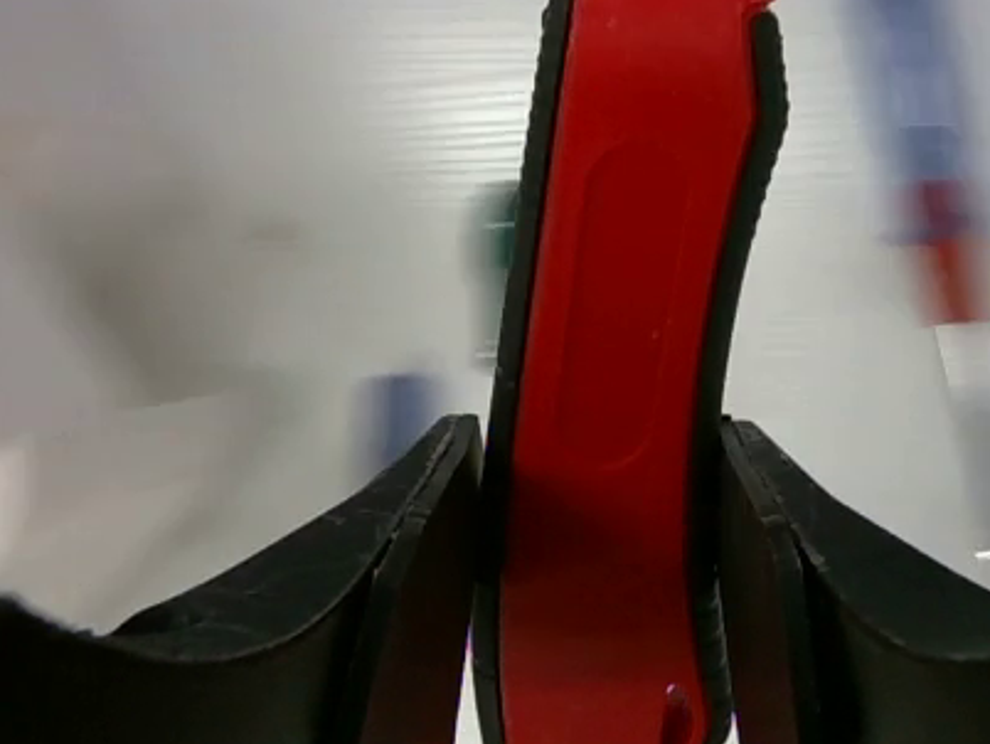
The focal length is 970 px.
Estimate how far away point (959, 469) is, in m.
0.292
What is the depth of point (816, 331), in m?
0.307
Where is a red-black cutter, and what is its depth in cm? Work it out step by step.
Position in the image: (599, 676)
Edges: (508, 289), (734, 310)
Size in pixels = √((734 − 508)² + (310 − 289)²) = 227 px
True size ≈ 2.9 cm
Distance = focal length × true size / size in pixels = 970 × 2.9 / 227 = 12.4 cm
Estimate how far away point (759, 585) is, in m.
0.094
